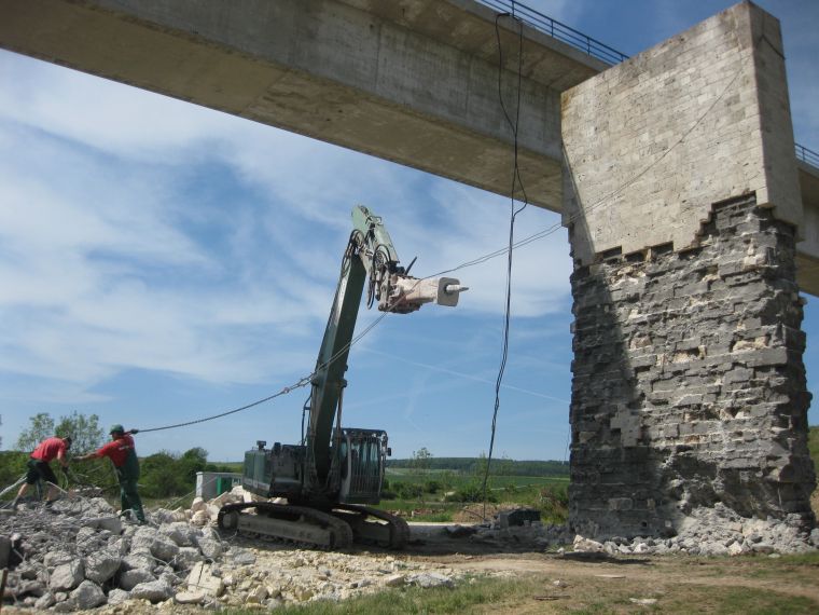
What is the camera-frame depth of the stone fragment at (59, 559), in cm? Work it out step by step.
Edge pixels: (44, 565), (75, 555)
Actual size across the line of sight ~ 34.1 cm
Size in pixels = sqrt((75 - 44)**2 + (565 - 555)**2) = 33 px
Focal length ~ 740 px
Distance from the camera = focal length * actual size / size in pixels = 740 * 34.1 / 33 = 764.7 cm
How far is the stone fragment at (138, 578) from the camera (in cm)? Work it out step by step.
Edge pixels: (119, 585), (152, 572)
Actual size across the line of sight ~ 36.6 cm
Size in pixels = sqrt((152 - 119)**2 + (585 - 572)**2) = 35 px
Distance from the camera = focal length * actual size / size in pixels = 740 * 36.6 / 35 = 773.8 cm
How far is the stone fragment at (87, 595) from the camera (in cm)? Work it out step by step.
Edge pixels: (75, 608), (99, 586)
Actual size across the line of sight ~ 32.1 cm
Size in pixels = sqrt((99 - 75)**2 + (608 - 586)**2) = 33 px
Distance from the camera = focal length * actual size / size in pixels = 740 * 32.1 / 33 = 719.8 cm
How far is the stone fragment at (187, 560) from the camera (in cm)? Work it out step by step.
Edge pixels: (172, 559), (204, 559)
Actual size across the line of sight ~ 37.6 cm
Size in pixels = 204 - 172 = 32 px
Distance from the camera = focal length * actual size / size in pixels = 740 * 37.6 / 32 = 869.5 cm
